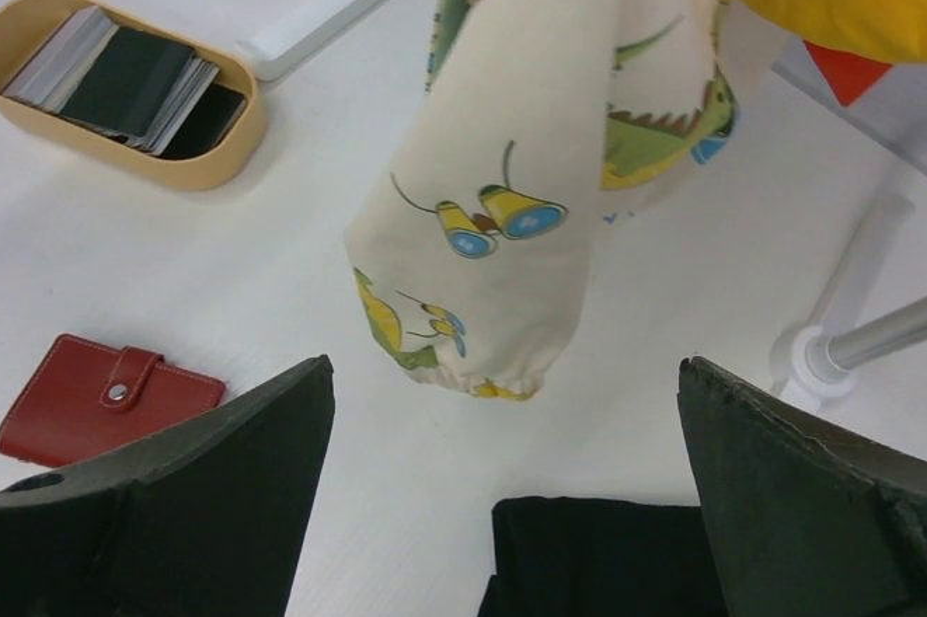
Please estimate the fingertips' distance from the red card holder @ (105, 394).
32.1 cm.
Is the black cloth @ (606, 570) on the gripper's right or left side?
Right.
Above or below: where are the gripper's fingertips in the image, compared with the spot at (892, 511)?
Above.
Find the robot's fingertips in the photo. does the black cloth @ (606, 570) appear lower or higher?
Lower.
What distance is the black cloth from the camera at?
36.5 cm.
